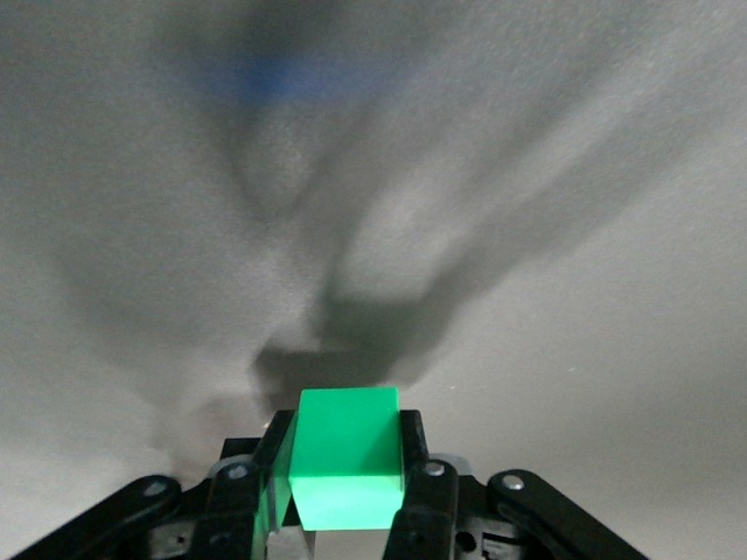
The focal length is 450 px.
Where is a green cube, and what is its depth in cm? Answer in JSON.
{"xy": [346, 461], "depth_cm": 13.2}
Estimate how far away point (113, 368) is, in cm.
19.5
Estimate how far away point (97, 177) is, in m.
0.14
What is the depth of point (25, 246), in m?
0.15
